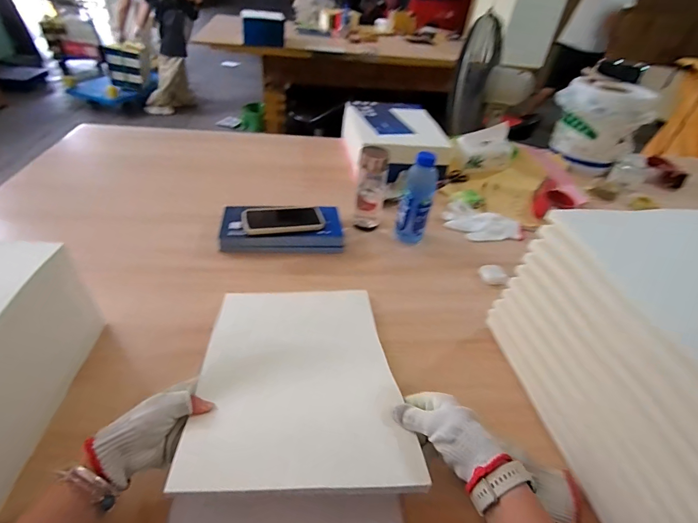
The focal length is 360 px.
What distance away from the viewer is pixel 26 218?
0.858 meters

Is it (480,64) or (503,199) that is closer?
(503,199)

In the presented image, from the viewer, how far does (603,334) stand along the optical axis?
423 mm

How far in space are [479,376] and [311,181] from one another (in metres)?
0.682

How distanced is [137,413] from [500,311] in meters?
0.533

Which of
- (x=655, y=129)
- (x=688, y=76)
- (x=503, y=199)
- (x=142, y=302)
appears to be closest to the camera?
(x=142, y=302)

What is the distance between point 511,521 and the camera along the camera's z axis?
338mm

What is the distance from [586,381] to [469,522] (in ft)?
0.723

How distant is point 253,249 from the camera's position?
0.763 m

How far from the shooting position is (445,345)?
622 mm

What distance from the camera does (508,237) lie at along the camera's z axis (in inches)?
34.28

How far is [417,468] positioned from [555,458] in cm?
22.6

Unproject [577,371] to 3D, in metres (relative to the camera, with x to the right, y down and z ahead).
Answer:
(0.286, 0.138, 0.454)

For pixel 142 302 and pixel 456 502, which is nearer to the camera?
pixel 456 502

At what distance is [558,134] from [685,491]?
3.879ft

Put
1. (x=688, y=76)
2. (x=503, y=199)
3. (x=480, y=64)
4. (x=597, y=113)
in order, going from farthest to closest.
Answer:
1. (x=688, y=76)
2. (x=480, y=64)
3. (x=597, y=113)
4. (x=503, y=199)

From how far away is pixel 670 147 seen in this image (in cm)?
198.4

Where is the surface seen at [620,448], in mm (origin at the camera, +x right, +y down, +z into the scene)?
(298, 206, 398)

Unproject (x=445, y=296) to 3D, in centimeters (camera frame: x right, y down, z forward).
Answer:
(19.5, 7.0, 72.8)

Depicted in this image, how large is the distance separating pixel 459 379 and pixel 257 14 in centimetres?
232.5

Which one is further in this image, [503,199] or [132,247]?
[503,199]

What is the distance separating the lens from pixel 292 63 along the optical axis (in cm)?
236.7

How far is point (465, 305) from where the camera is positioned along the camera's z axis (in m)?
0.705
